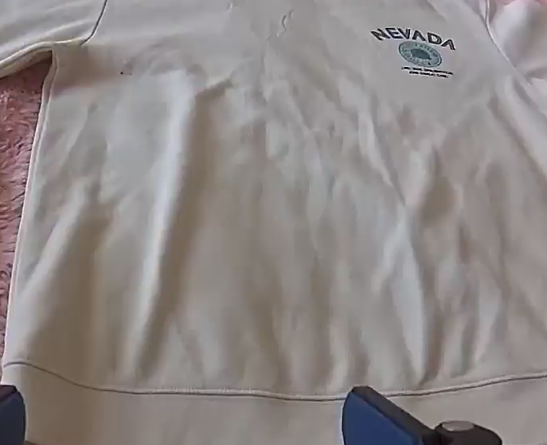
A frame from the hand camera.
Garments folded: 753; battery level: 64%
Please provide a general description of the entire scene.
A pale garment with a printed design on its upper right is spread out, showing soft wrinkles across its front. A fluffy pink surface is visible along the left side. Dark blue parts, apparently belonging to the gripper, extend into the bottom edge of the view.

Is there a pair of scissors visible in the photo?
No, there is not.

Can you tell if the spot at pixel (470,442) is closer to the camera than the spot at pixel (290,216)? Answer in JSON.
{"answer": true}

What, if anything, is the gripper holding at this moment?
The gripper does not appear to be holding anything.

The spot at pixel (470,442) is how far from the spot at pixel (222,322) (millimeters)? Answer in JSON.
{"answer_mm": 286}

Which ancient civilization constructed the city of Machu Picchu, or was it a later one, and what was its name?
Machu Picchu was constructed by the Inca civilization in the fifteenth century.

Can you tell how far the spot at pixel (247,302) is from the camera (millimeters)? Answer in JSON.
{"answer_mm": 379}

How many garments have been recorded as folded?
The record states that 753 garments have been folded.

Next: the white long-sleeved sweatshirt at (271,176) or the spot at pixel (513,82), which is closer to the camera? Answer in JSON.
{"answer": "white long-sleeved sweatshirt at (271,176)"}

